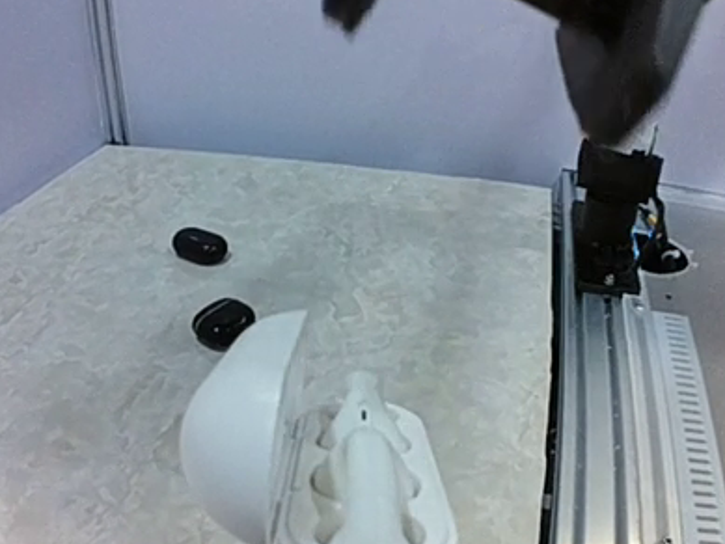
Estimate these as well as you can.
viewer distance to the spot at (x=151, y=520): 38.7 centimeters.
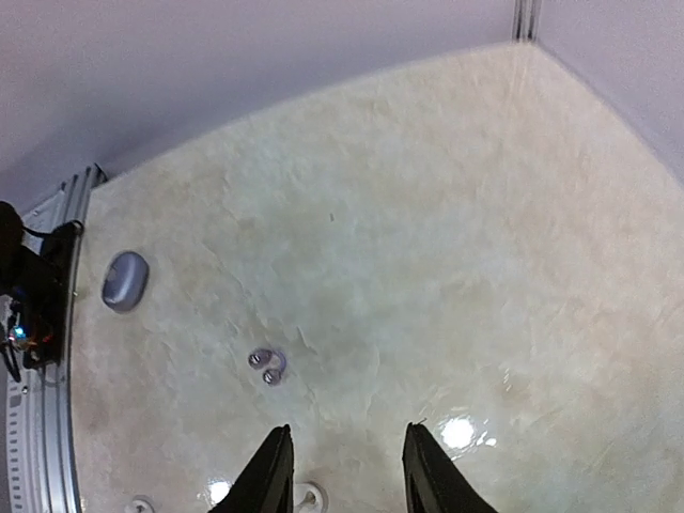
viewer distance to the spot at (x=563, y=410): 21.6 centimeters.
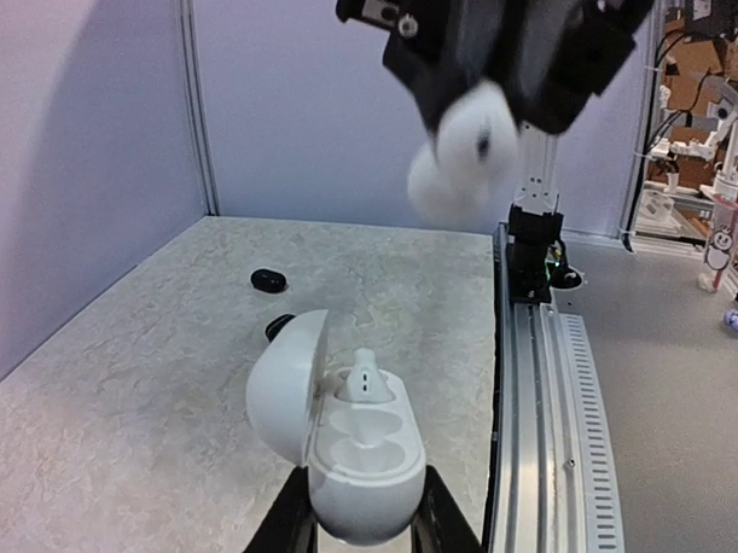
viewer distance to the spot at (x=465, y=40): 6.1 centimeters.
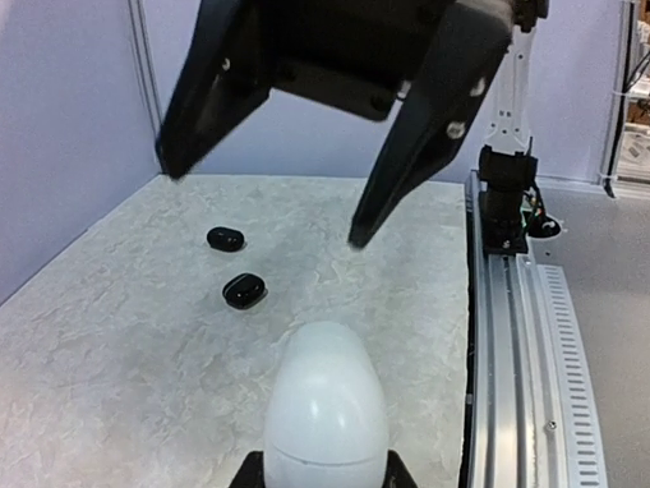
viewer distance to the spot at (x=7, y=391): 42.3 centimeters.
